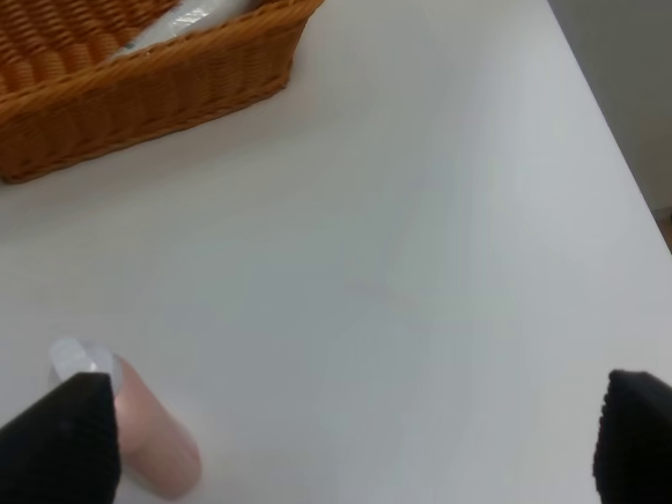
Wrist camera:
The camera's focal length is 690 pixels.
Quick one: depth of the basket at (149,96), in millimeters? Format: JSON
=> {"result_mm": 454}
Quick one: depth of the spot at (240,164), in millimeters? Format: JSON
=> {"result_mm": 489}
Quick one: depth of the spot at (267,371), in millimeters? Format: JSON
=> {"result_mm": 398}
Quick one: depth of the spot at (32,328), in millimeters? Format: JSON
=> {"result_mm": 430}
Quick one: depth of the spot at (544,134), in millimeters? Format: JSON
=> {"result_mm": 477}
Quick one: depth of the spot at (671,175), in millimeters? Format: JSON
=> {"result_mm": 1019}
